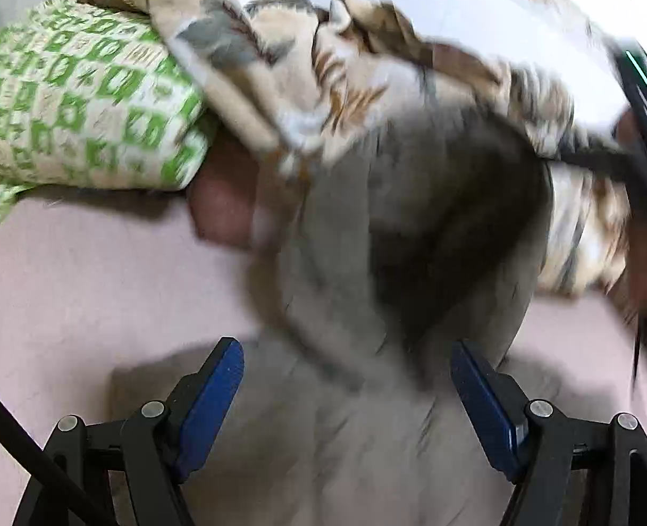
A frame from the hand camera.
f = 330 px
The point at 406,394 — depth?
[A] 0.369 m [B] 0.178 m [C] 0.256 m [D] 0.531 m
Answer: [C]
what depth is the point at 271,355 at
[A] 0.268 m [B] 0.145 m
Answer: [A]
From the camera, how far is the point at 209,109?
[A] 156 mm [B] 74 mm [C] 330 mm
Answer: [C]
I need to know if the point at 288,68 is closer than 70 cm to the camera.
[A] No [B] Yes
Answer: [B]
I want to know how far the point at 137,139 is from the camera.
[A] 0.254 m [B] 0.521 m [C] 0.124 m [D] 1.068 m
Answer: [A]
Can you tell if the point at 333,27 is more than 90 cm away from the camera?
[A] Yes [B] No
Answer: [B]
